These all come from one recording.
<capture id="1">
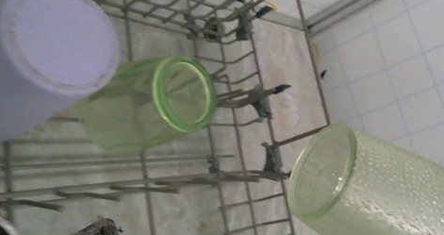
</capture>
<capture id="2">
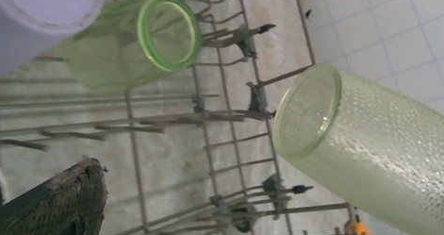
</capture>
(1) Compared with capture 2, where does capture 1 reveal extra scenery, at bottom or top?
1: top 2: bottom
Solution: 1
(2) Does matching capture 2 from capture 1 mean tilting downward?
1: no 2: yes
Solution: 2
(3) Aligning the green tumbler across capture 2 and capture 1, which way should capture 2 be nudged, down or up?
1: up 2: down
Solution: 2
